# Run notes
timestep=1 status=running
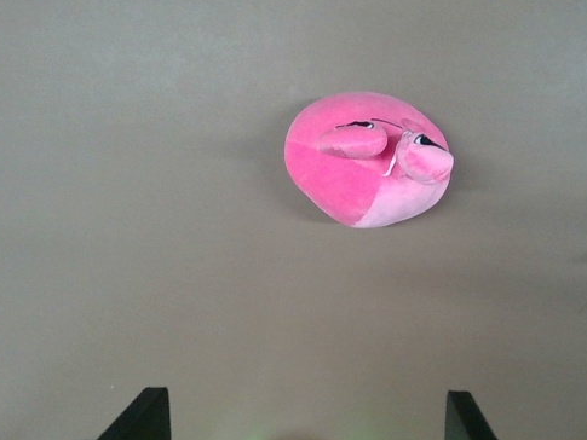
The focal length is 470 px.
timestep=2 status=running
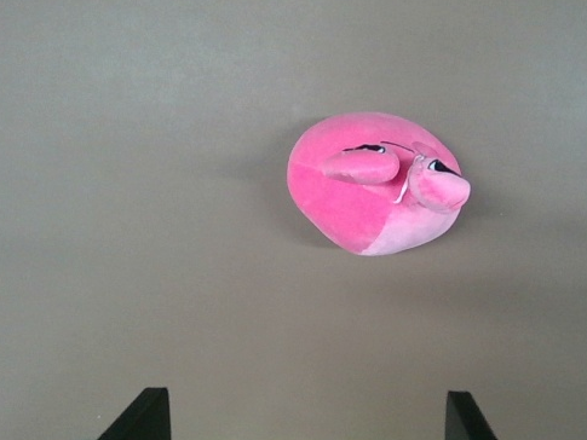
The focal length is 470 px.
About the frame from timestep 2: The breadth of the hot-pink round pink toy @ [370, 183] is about 16.4 cm.
